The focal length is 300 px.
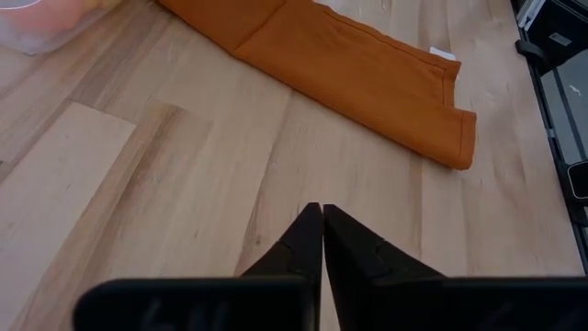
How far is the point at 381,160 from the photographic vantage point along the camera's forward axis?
0.873 ft

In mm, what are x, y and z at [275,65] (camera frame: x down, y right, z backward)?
(-88, -18, -254)

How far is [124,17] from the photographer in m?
0.232

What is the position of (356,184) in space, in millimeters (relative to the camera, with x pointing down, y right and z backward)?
(13, 50, -245)

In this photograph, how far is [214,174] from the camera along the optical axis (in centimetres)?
20.6

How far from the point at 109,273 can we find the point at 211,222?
2.40 inches

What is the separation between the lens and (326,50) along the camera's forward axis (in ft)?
0.942

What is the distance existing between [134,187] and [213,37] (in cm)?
14.2

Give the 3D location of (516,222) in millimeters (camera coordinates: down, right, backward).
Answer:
(53, 222, -296)

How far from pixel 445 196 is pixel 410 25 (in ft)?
0.770

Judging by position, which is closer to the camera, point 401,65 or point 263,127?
point 263,127

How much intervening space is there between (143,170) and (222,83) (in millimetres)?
94

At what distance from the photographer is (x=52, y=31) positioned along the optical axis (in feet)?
0.640

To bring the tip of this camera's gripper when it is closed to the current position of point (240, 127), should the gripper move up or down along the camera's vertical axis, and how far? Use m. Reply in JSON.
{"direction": "up", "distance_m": 0.051}

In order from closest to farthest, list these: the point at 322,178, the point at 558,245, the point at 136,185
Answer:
the point at 136,185
the point at 322,178
the point at 558,245

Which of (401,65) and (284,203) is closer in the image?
(284,203)

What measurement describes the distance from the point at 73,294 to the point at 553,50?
0.808 m

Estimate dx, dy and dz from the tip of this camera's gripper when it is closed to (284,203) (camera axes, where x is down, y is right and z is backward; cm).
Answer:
(0.6, -1.9, -10.6)

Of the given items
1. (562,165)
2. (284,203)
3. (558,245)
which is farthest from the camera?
(562,165)

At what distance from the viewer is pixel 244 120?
23.2 centimetres

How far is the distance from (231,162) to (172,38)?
0.388 feet

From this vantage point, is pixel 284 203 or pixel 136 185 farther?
pixel 284 203

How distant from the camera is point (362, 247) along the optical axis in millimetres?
71

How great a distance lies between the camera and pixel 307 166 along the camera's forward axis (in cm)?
23.5

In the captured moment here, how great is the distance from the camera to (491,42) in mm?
440

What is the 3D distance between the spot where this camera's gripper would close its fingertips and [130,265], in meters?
0.123

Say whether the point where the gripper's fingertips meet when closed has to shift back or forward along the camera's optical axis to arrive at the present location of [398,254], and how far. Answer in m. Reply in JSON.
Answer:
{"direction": "back", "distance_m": 0.041}
